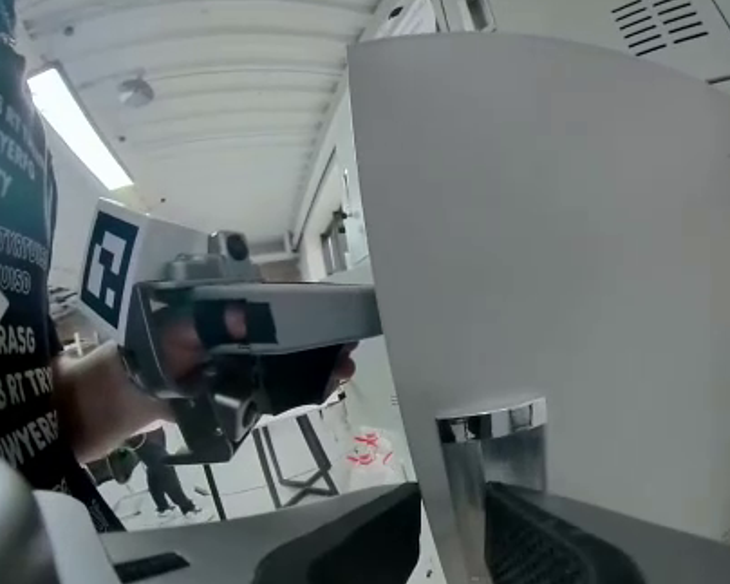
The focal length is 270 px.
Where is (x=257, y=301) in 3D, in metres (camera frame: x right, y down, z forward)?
(-0.050, 0.003, 0.133)

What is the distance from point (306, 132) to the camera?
2.425m

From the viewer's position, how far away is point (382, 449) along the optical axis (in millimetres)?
1432

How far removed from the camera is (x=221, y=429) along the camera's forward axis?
0.504 ft

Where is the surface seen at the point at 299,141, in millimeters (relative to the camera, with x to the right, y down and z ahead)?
(-647, -1367, 2540)

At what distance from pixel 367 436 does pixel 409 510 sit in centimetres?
172.8

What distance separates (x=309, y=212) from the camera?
368.8cm

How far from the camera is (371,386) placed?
671mm

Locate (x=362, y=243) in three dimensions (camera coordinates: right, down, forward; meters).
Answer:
(-0.009, -0.130, 0.760)

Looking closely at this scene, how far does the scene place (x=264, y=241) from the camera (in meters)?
4.797

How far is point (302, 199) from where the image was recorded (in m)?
3.444

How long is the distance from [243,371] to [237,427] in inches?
1.40

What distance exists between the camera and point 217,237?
18.4cm

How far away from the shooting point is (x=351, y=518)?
0.068m

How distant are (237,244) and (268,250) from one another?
488.8 centimetres

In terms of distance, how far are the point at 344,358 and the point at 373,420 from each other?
0.588m
